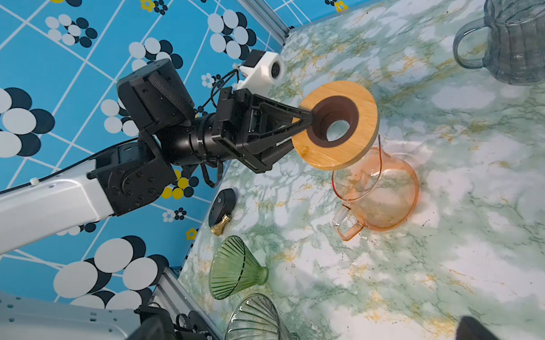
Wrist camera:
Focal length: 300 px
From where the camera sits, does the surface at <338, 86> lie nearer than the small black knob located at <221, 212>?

yes

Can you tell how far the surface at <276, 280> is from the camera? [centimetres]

51.5 centimetres

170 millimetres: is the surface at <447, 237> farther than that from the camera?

yes

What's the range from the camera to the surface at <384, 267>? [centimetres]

37.8 centimetres

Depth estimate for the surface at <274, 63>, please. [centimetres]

38.7 centimetres

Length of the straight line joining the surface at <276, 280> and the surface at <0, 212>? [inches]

14.2 inches

